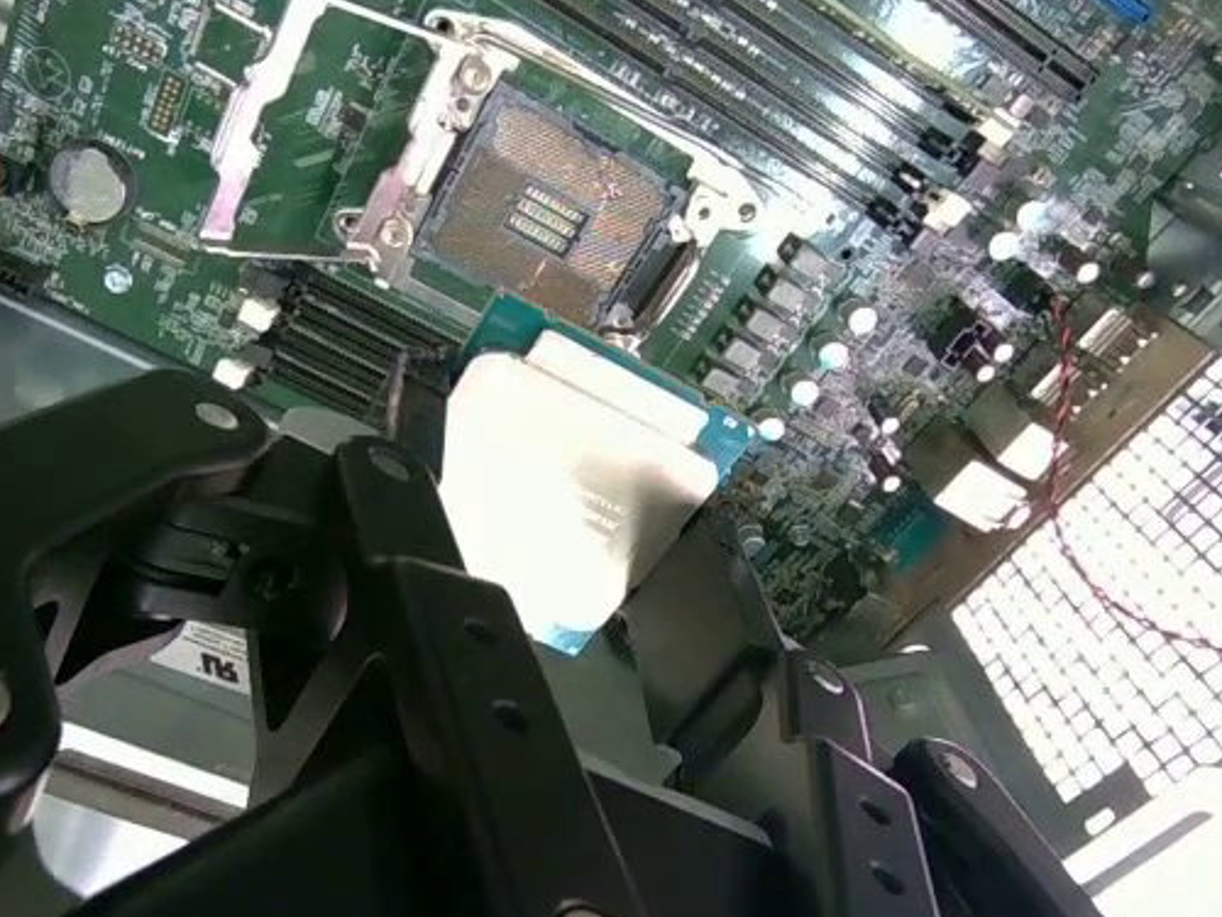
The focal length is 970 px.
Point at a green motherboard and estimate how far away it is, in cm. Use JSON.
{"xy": [812, 182], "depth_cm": 25.7}
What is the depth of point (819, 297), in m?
0.276
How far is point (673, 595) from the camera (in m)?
0.149
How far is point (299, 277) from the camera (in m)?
0.272
